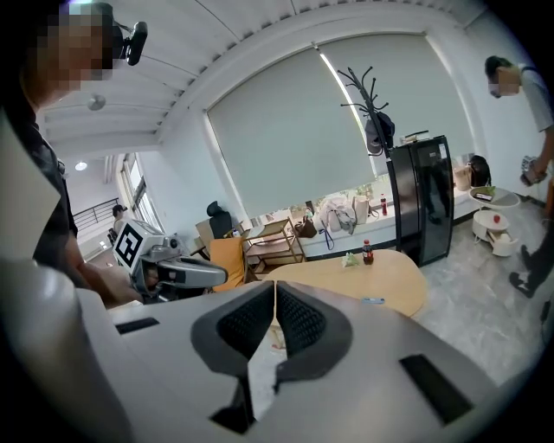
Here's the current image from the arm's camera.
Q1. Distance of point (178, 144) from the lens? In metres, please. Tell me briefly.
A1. It's 1.65 m away.

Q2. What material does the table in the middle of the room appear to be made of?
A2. Light-coloured wood.

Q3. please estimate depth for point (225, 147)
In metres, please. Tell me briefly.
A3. The depth is 1.66 m.

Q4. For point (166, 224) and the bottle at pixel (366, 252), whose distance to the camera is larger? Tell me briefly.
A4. Farther: point (166, 224)

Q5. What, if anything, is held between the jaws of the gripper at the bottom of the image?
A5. Nothing appears to be held.

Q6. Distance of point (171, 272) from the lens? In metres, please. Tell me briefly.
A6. Point (171, 272) sits about 0.16 m away.

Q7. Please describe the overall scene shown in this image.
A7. The image shows a bright indoor room with white walls and large windows covered by pale blinds, seen through a wide-angle lens above a dark two-jawed gripper. A light wooden table with a dark bottle on it stands in the middle, with a tall black cabinet and a ledge holding bags and other items behind it. People are visible at the left and right sides of the room.

